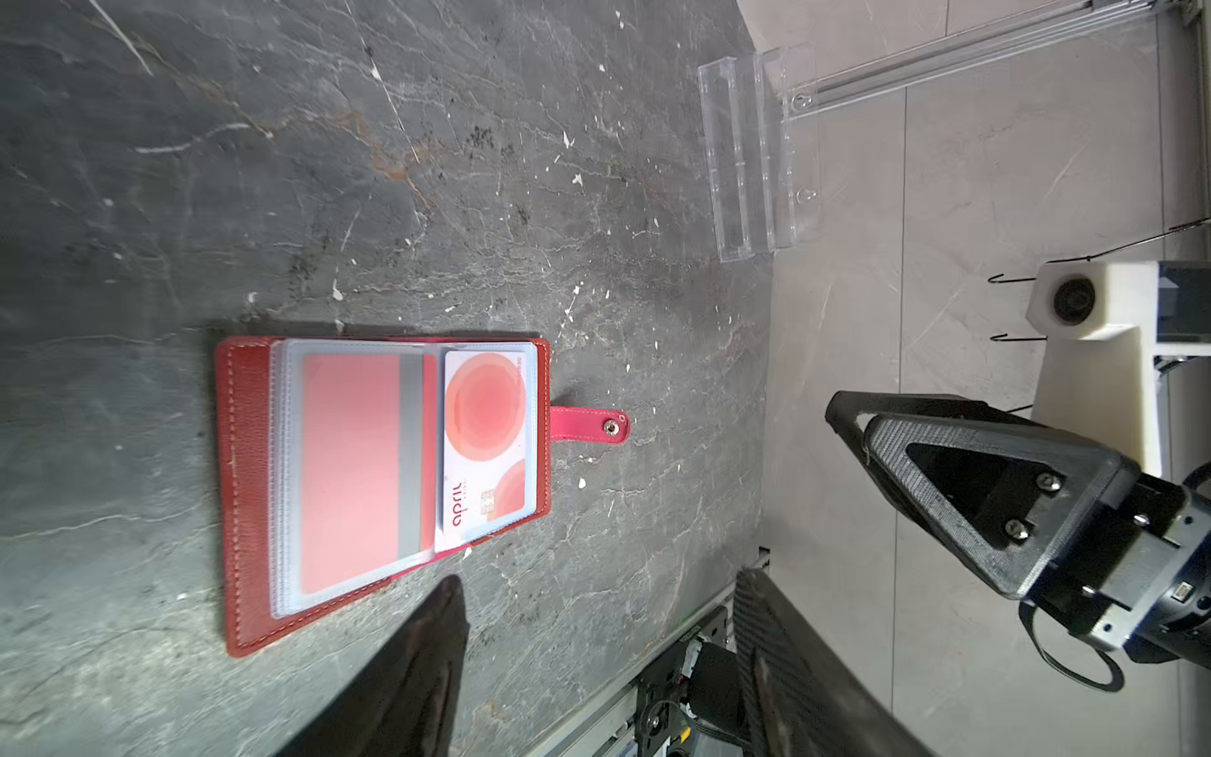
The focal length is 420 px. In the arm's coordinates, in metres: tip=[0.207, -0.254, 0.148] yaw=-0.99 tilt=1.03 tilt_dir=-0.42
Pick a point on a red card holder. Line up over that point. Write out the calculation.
Red card holder: pixel (241, 358)
Spot straight below the gripper: (333, 498)
Offset right in the picture ≈ -0.029 m
Offset up in the picture ≈ 0.052 m
Picture right, in the arm's axes = (cos(yaw), sin(yaw)) = (cos(-0.99), sin(-0.99)) = (0.549, -0.836)
Picture up, in the arm's axes = (-sin(yaw), cos(yaw)) = (0.836, 0.549)
Move = offset right × picture right + offset up × picture up = -0.029 × (0.549, -0.836) + 0.052 × (0.836, 0.549) = (0.028, 0.053) m
Goal = tip + move = (0.207, -0.254) + (0.028, 0.053) = (0.235, -0.201) m
Length of the move = √(0.028² + 0.053²) = 0.060 m
Lined up already (within 0.02 m)? 0.060 ≥ 0.02, so no
